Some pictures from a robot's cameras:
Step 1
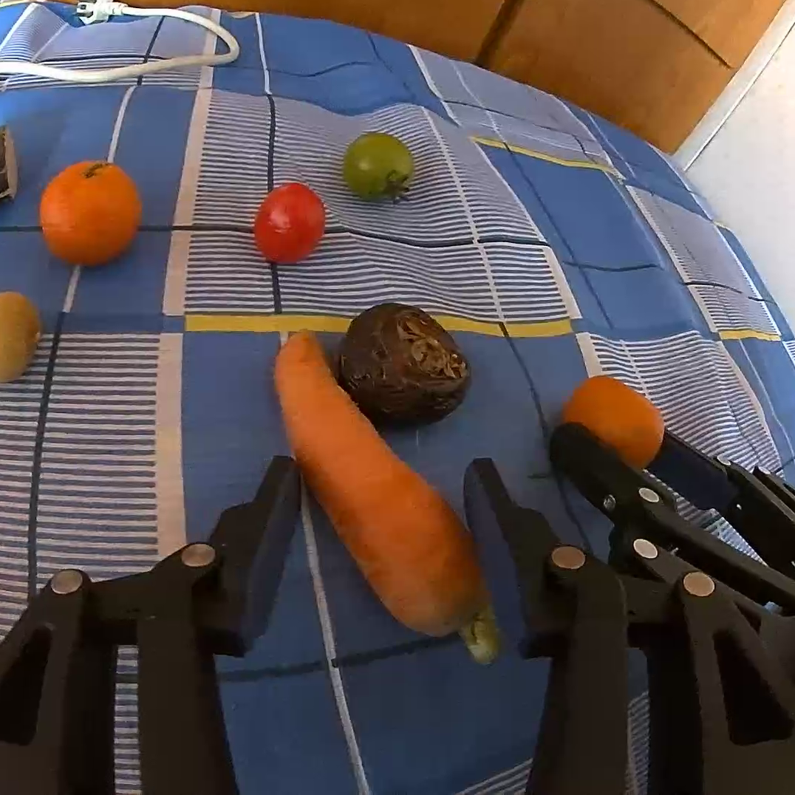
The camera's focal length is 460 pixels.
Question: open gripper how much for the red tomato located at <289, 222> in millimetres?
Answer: Close to 26 millimetres.

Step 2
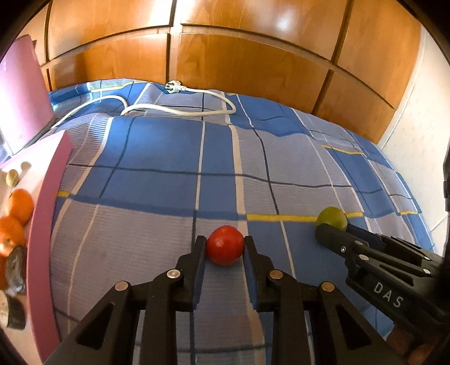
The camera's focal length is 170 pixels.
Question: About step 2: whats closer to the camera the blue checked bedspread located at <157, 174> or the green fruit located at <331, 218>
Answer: The green fruit is the nearer one.

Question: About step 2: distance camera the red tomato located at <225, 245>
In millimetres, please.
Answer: Estimated at 105 millimetres.

